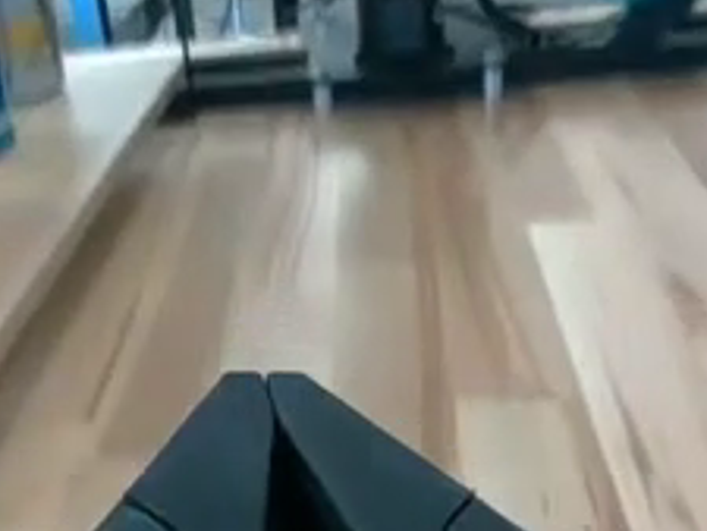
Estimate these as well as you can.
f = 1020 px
(1) distance point 623,98 and point 108,296
[millimeters] Leave out the unit.
Solution: 355
(2) distance point 281,127 and point 95,1
[millimeters] Leave out the unit.
Solution: 1212
(3) distance point 309,262 and point 604,171
[millimeters] Leave out the unit.
Solution: 173
(4) What depth would a depth sensor at the camera report for point 108,296? [millimeters] Leave out the unit.
Solution: 462
(5) Depth estimate for point 309,262, please. [millimeters] Leave out the unit.
Solution: 484
